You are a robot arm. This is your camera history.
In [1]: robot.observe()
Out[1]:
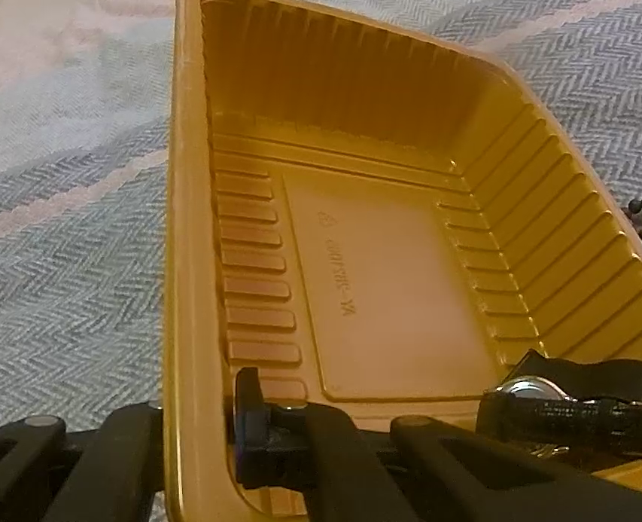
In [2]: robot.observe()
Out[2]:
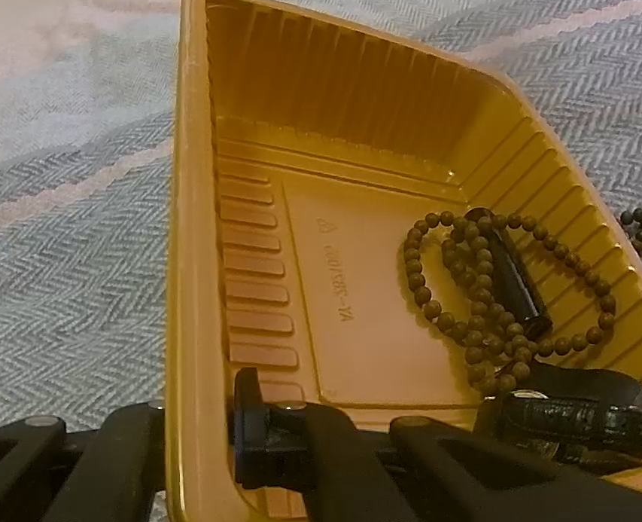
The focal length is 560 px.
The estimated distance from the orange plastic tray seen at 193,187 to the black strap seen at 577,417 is fifteen centimetres.
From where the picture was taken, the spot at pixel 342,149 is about thirty-one centimetres away.
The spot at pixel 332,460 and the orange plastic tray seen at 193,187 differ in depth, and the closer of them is the spot at pixel 332,460.
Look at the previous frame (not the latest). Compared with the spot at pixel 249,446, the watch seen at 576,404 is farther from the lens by seven centimetres.
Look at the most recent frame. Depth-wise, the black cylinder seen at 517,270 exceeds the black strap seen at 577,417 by seven centimetres.
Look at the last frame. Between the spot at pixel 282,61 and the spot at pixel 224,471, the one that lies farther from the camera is the spot at pixel 282,61.
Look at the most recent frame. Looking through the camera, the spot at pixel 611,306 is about twenty-two centimetres away.
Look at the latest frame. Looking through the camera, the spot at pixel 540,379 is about twenty-one centimetres away.
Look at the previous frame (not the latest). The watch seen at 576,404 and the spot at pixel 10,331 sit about thirty-four centimetres from each other.
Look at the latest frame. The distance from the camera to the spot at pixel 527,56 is thirty-eight centimetres.
